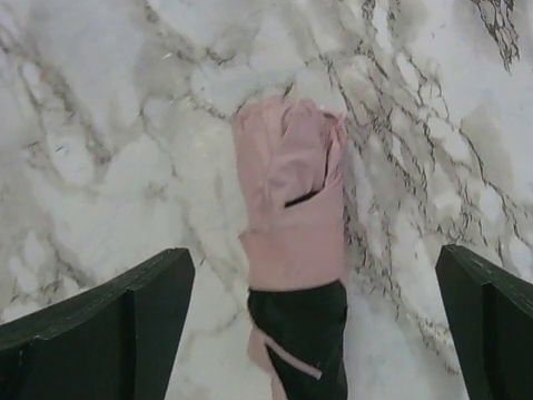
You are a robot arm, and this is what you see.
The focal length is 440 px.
Q1. From the wrist camera view, is the umbrella @ [290, 210] on the gripper's left side?
A) No
B) Yes
A1. B

Q2. How much more forward travel do the fingers need to be level with the umbrella @ [290, 210]?
A) 2.9 cm
B) 5.5 cm
A2. B

